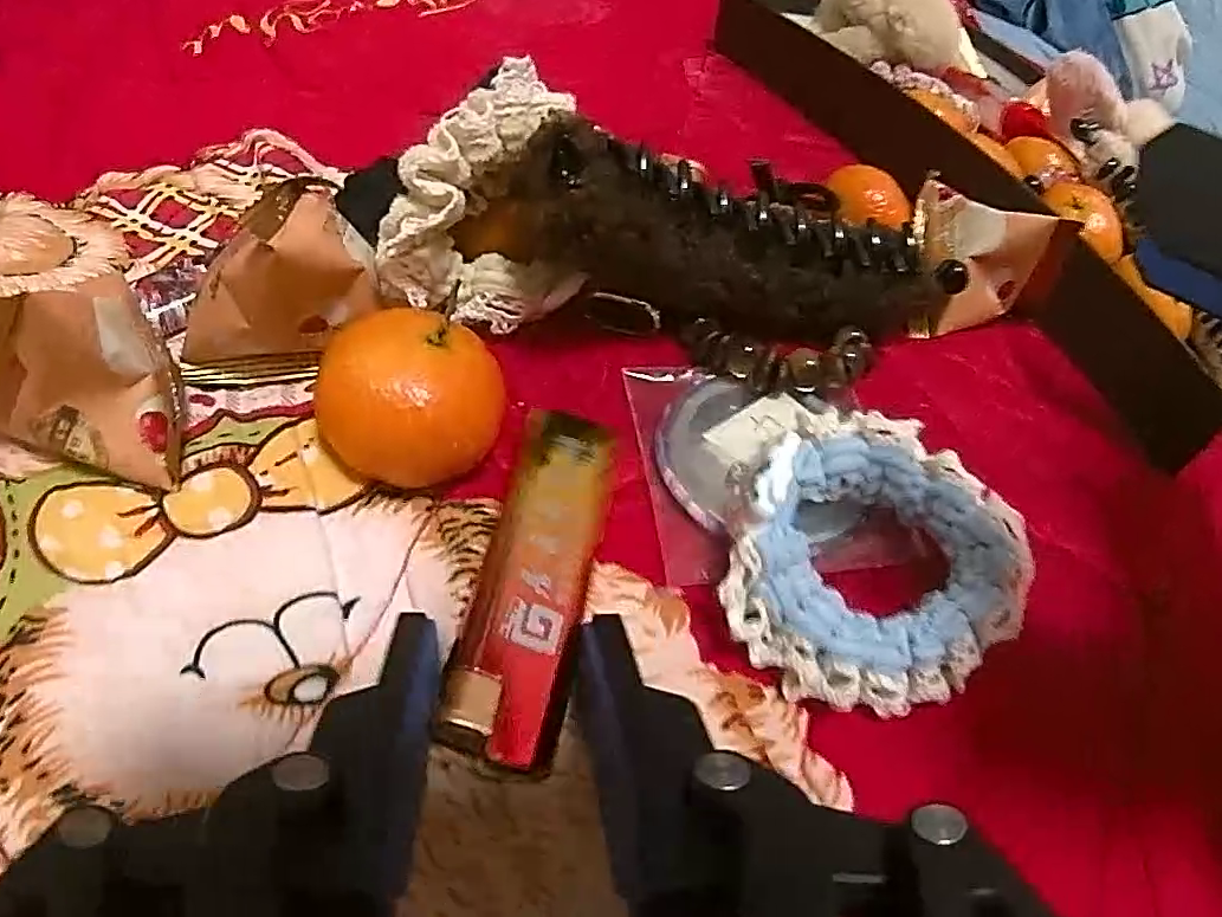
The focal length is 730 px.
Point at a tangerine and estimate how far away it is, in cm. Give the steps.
Pixel: (407, 394)
Opposite edges: (317, 377), (503, 419)
Size in pixels = sqrt((503 - 317)**2 + (419 - 377)**2) = 191 px
Physical size ~ 3.8 cm
Distance = focal length * physical size / size in pixels = 730 * 3.8 / 191 = 14.5 cm
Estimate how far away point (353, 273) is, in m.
0.151
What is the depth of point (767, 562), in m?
0.121
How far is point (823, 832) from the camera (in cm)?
6.7
